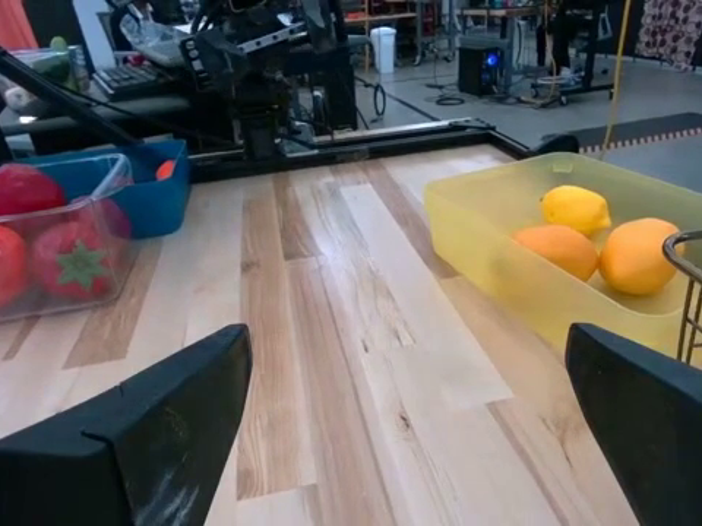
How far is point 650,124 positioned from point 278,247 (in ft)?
13.446

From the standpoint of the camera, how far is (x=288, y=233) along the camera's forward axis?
546 millimetres

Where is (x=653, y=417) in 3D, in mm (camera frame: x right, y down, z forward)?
(50, 26, 76)

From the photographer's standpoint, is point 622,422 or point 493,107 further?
point 493,107

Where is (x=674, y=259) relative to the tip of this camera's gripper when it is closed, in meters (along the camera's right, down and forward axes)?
(0.123, -0.021, 0.086)

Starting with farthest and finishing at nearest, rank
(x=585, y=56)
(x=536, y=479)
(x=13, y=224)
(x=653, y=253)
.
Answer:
(x=585, y=56) → (x=13, y=224) → (x=653, y=253) → (x=536, y=479)

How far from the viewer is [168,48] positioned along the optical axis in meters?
1.064

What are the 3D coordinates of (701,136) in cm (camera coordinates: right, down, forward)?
(257.6, -93.1, 337.4)

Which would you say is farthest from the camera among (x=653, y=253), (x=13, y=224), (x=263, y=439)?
(x=13, y=224)

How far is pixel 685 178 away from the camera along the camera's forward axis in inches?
107.86

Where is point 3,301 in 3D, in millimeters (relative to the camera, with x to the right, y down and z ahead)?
(-301, 34, 418)

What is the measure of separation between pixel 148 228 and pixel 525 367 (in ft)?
1.456

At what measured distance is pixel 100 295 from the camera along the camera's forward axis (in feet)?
1.439

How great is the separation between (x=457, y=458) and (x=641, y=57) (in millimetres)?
6455

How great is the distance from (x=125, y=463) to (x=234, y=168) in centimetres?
70.8

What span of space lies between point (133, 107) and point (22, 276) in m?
0.695

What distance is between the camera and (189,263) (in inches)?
19.72

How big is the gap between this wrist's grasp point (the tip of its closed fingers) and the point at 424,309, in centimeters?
28.7

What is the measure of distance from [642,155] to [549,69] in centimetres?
187.5

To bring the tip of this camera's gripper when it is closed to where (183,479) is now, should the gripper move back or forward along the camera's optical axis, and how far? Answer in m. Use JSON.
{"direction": "back", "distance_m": 0.032}

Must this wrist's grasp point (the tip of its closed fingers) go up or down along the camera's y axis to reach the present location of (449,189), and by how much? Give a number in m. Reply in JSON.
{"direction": "up", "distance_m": 0.091}

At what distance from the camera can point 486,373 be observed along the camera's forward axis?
1.044ft

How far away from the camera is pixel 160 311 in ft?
1.389

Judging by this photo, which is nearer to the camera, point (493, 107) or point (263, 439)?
point (263, 439)

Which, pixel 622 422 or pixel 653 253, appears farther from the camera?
pixel 653 253

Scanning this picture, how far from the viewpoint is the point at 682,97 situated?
4.246 metres

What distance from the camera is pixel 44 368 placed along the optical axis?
0.368 metres
